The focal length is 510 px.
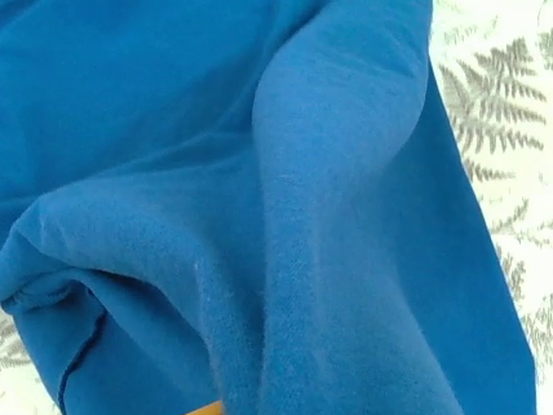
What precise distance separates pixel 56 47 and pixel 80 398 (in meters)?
0.265

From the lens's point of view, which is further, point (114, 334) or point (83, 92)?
point (83, 92)

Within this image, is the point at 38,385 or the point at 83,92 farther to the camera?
the point at 83,92

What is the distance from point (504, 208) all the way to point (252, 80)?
0.629 feet

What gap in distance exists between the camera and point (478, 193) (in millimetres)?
336

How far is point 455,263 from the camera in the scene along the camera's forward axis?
12.08 inches

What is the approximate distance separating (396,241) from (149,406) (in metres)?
0.167

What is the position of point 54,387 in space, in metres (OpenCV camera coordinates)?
(-0.131, 0.106, 0.292)

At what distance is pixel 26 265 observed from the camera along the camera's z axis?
0.264 m

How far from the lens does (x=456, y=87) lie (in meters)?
0.366

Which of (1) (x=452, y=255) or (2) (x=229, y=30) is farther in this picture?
(2) (x=229, y=30)

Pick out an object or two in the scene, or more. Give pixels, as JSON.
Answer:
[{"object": "blue cloth", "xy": [341, 238]}]

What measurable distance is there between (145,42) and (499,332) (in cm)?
31.9

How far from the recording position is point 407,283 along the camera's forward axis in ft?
0.963

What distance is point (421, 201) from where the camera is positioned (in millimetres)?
316

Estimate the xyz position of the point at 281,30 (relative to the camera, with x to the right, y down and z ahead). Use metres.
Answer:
(0.003, -0.131, 0.380)

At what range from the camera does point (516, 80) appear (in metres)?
0.364

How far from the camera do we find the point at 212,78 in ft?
1.236
